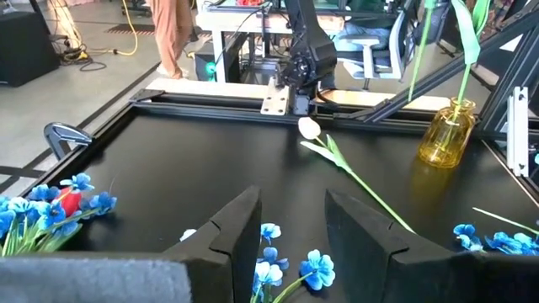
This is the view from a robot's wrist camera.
If the gripper moved a little to the left in this view, would it get closer to the yellow vase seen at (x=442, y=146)? Answer: No
If you push the yellow vase sideways from its left side, as seen from the camera, does it move toward the gripper or away from the gripper? Answer: Away from the gripper
